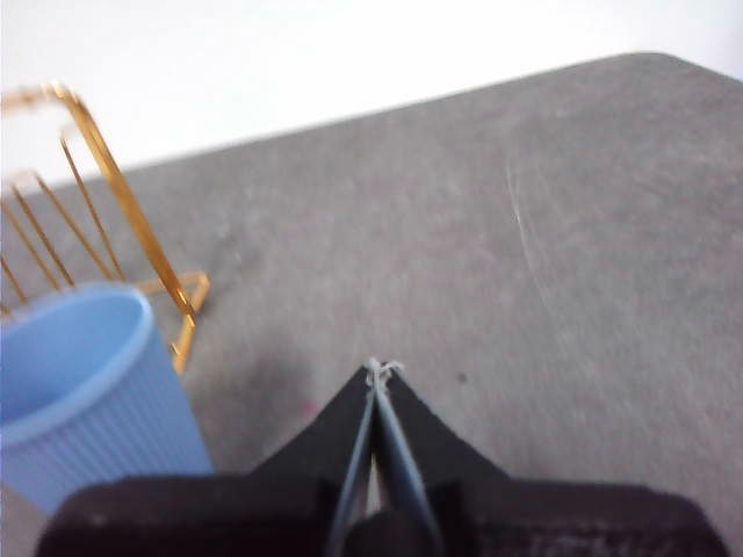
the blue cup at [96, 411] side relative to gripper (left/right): left
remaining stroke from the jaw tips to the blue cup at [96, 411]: 5.2 cm
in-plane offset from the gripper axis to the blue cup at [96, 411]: 10.1 cm to the left; 3.9 cm down
